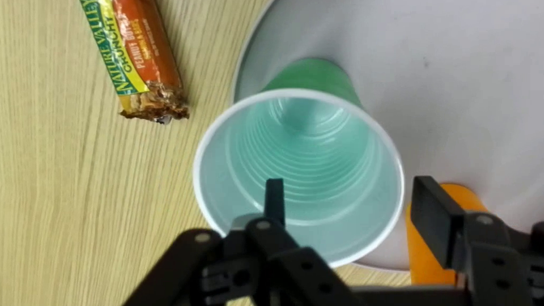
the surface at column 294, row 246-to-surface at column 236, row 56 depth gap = 16 centimetres
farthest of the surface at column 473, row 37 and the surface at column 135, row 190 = The surface at column 135, row 190
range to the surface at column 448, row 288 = 10 centimetres
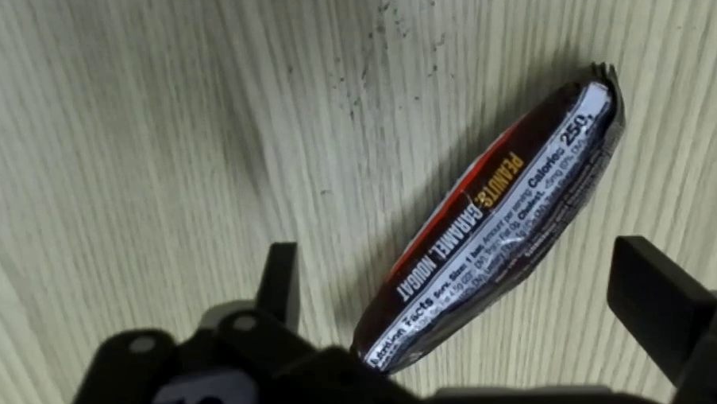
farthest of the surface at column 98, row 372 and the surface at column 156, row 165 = The surface at column 156, row 165
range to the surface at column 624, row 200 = 20 centimetres
